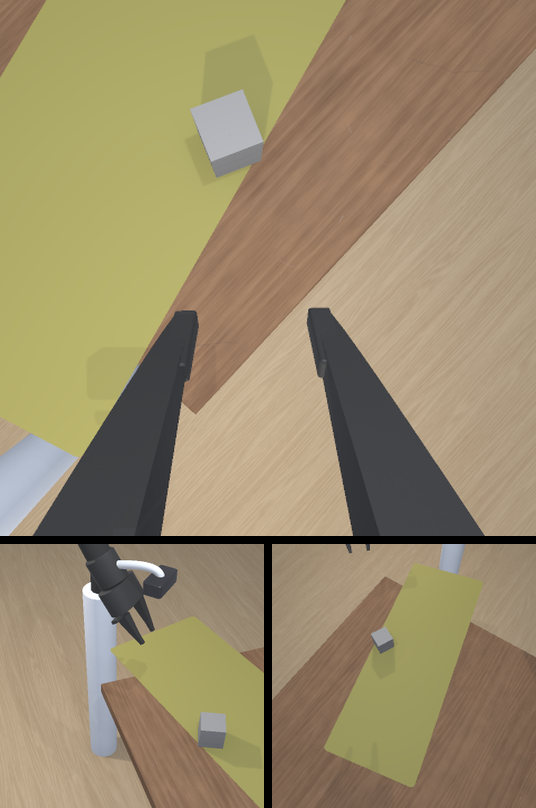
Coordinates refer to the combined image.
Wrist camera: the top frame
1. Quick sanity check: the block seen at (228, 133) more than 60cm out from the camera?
Nope
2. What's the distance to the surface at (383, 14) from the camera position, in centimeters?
32.8cm
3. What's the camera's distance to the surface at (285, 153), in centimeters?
32.1cm
